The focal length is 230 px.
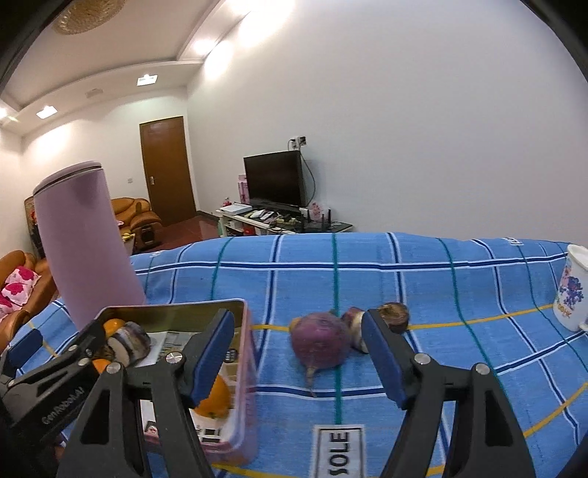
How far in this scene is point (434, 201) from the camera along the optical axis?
3.537 feet

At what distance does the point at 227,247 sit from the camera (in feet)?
1.05

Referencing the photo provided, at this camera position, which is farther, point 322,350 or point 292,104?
point 292,104

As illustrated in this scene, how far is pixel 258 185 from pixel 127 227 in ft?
7.20

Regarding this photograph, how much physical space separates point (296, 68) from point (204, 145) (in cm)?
230.4

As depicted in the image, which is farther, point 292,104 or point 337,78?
point 292,104

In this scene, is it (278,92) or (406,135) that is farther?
(278,92)

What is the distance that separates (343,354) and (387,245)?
16.6 cm

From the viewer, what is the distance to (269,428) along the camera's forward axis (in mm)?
136

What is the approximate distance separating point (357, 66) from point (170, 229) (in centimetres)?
373.4

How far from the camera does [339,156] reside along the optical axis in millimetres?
1462

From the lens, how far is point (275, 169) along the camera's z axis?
1.80 metres

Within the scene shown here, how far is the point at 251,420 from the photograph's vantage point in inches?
4.95

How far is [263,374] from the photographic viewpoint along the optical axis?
18.8 centimetres

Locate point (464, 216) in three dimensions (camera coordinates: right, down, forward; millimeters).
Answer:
(903, -198, 962)

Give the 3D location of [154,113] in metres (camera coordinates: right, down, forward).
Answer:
(-2.667, -2.632, 2.995)

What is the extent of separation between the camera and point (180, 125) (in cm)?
343.2
